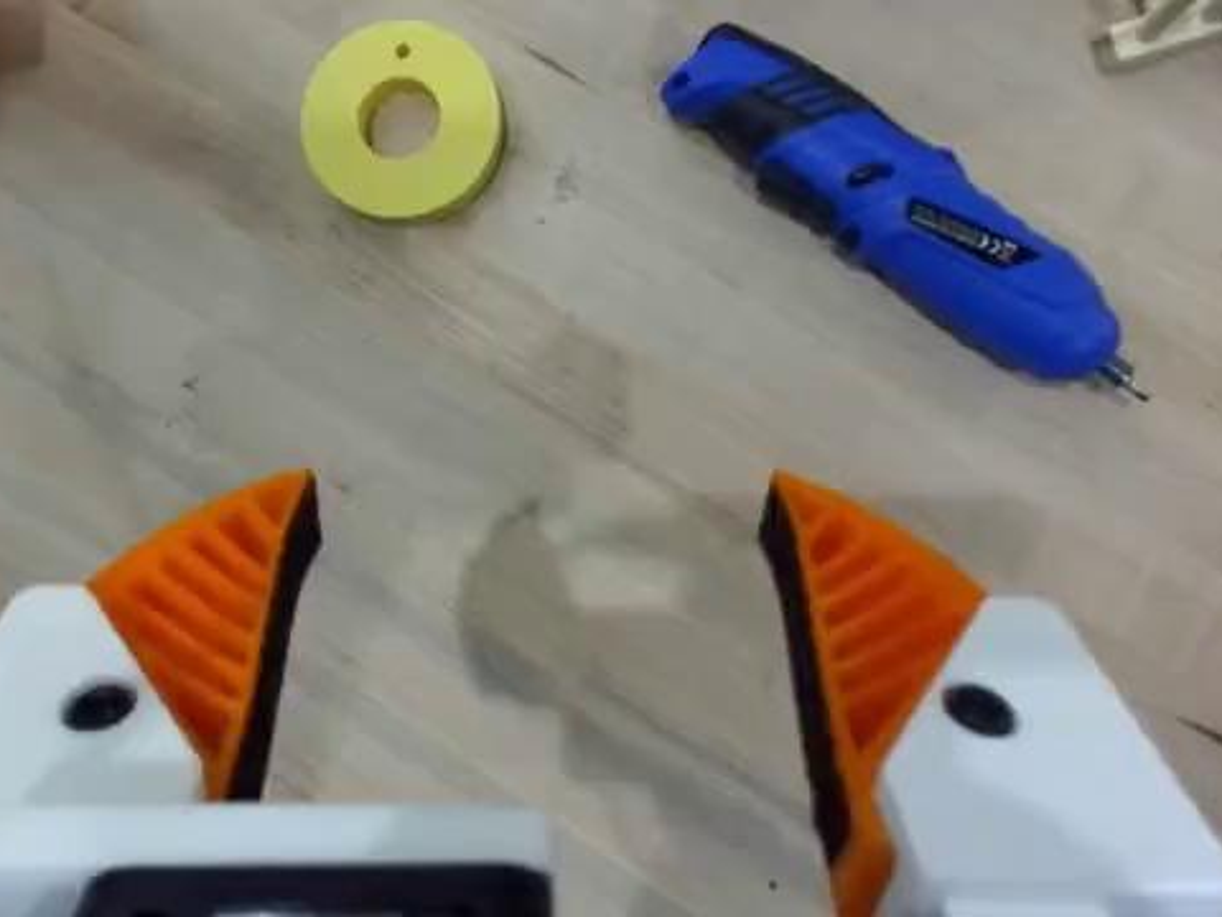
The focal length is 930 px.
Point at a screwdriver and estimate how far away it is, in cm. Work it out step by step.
Position in the image: (887, 197)
Edges: (691, 56), (1132, 376)
Apparent span = √((1132 − 691)² + (376 − 56)²) = 545 px
Actual span ≈ 22.3 cm
Distance = focal length × actual span / apparent span = 930 × 22.3 / 545 = 38.1 cm
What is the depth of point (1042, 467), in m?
0.390
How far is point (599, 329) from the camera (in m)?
0.411
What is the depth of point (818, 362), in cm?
40.1
